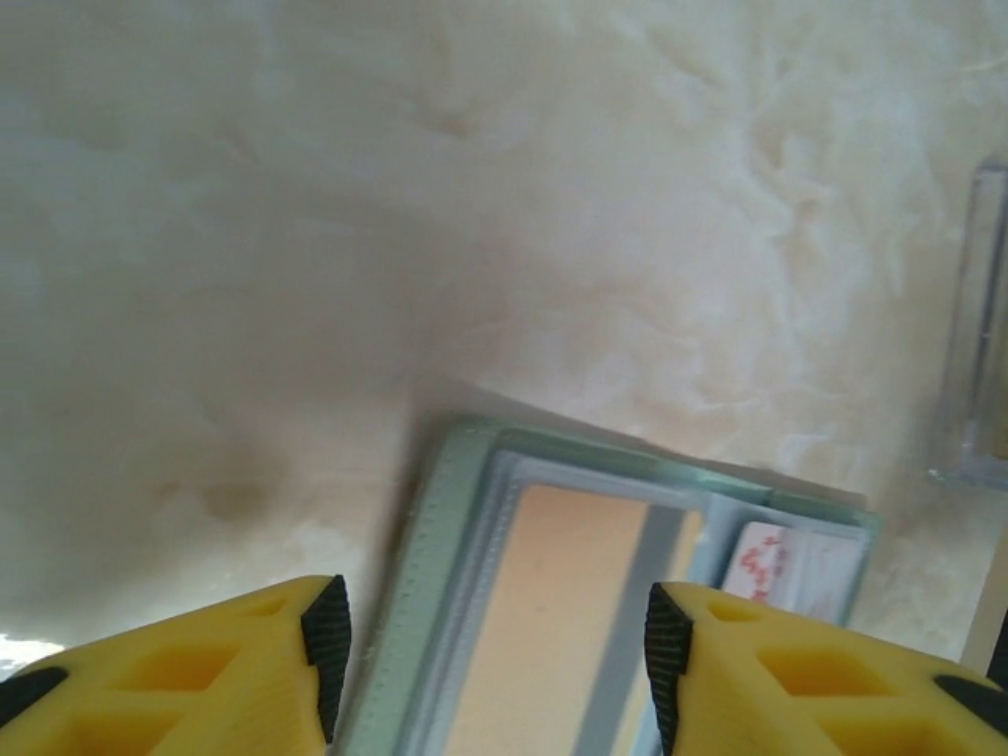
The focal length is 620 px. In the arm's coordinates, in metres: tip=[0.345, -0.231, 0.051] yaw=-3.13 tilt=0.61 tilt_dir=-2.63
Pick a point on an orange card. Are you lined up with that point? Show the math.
Orange card: at (567, 629)
Spot straight below the gripper: (410, 531)
Error right in the image ≈ 0.034 m
Error up in the image ≈ -0.026 m
Image right, in the arm's axes = (cos(yaw), sin(yaw)) = (cos(-3.13), sin(-3.13)) = (-1.000, -0.012)
Image up, in the arm's axes = (-sin(yaw), cos(yaw)) = (0.012, -1.000)
Move = error right × image right + error up × image up = 0.034 × (-1.000, -0.012) + (-0.026) × (0.012, -1.000) = (-0.034, 0.026) m
Target = tip + move = (0.345, -0.231) + (-0.034, 0.026) = (0.311, -0.205) m
Length of the move = √((-0.034)² + 0.026²) = 0.043 m
Lined up (within 0.02 m)? 0.043 ≥ 0.02, so no
